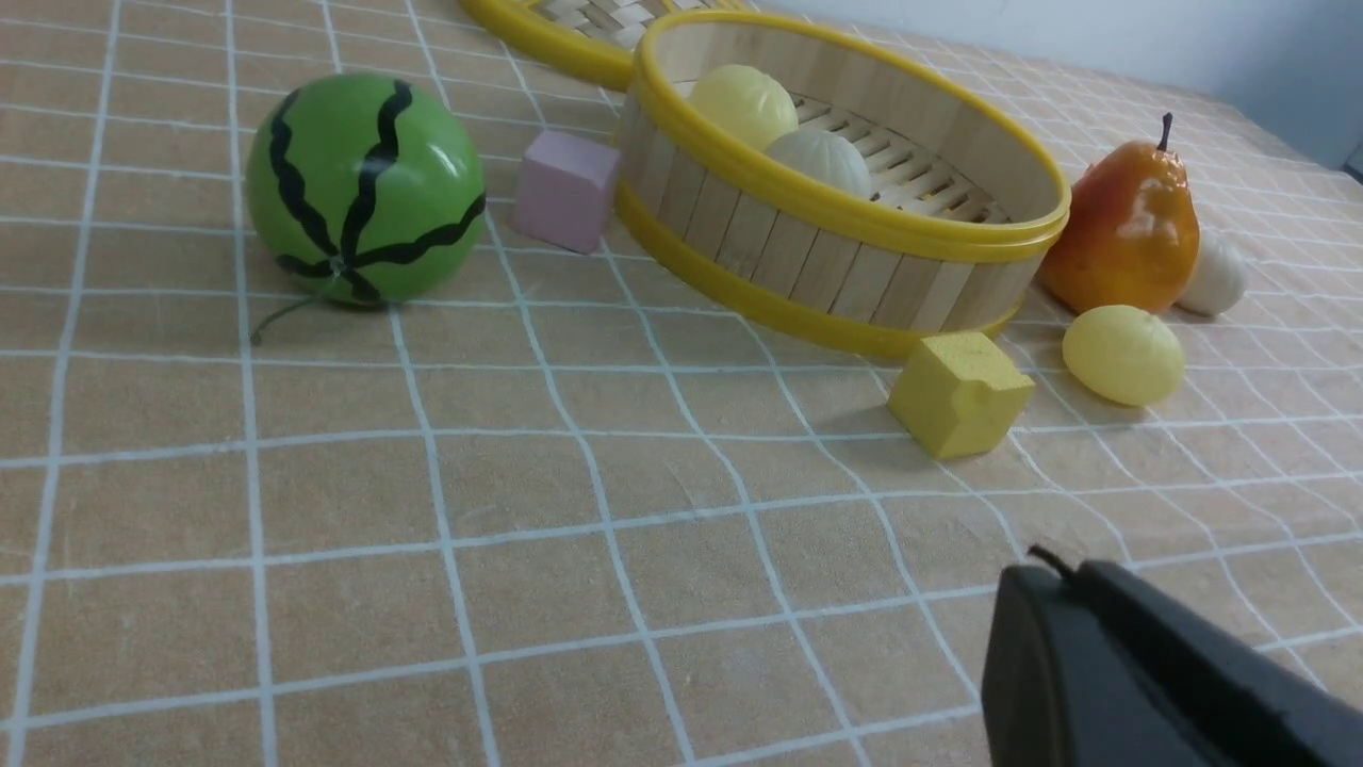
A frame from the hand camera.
1. To pick up the watermelon ball near (366, 190), how wide is it across (metres)? Leave out the unit.
0.07
